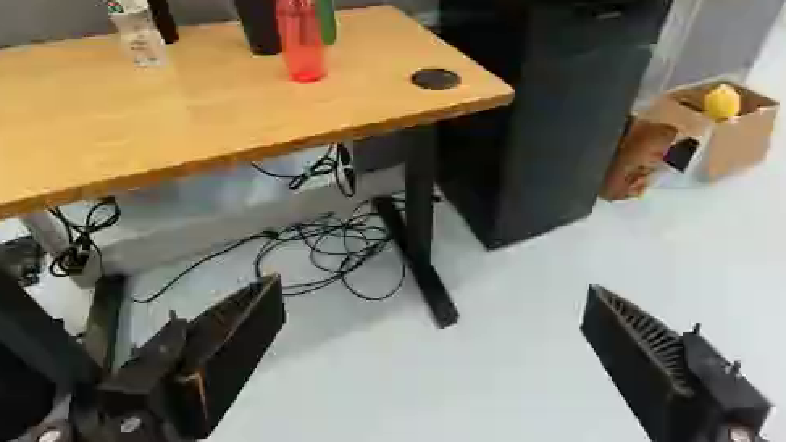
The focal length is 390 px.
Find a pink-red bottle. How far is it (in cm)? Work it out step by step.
Location: (294, 5)
Edges: (278, 29), (317, 18)
Size in pixels = sqrt((317 - 278)**2 + (29 - 18)**2) = 41 px
Actual size ~ 6.8 cm
Distance from the camera = focal length * actual size / size in pixels = 390 * 6.8 / 41 = 64.7 cm
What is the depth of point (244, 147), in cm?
55.0
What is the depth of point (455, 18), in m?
1.149
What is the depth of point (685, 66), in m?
2.094
